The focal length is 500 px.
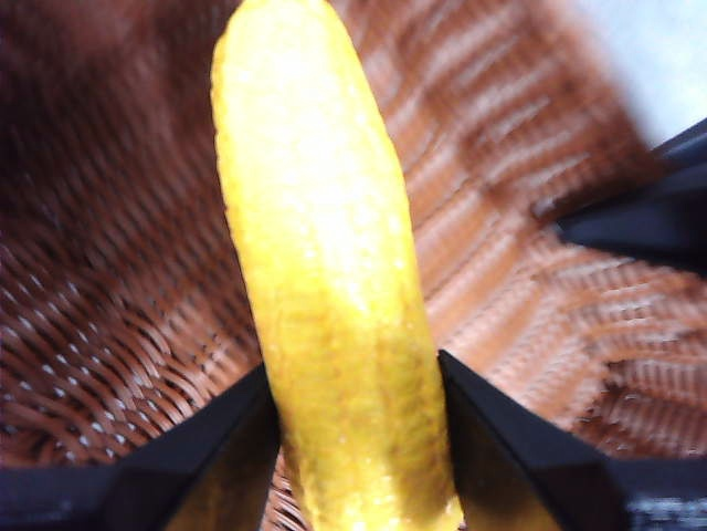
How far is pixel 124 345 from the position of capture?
18.8 cm

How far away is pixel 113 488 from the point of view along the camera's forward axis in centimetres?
5.6

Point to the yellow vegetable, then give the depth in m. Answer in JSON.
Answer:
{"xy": [330, 266], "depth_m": 0.095}

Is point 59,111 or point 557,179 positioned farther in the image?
point 557,179

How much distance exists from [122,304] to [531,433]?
157 millimetres

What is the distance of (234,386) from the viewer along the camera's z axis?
0.345 feet

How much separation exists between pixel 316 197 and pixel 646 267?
0.16 meters

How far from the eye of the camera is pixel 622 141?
0.19m

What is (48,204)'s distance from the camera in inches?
6.82

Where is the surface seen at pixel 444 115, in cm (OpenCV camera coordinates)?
(3.4, -6.1, 20.4)

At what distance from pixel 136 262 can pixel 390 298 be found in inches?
5.05

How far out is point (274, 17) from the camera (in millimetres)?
101

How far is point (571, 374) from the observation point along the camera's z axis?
216 millimetres

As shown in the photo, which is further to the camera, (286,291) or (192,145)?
(192,145)

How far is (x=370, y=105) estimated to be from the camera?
10.7cm

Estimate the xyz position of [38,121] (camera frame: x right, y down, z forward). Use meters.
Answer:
(-0.106, -0.048, 0.165)

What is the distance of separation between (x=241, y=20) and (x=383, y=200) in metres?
0.05

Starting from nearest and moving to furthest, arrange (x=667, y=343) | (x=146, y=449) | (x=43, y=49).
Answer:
(x=146, y=449)
(x=43, y=49)
(x=667, y=343)
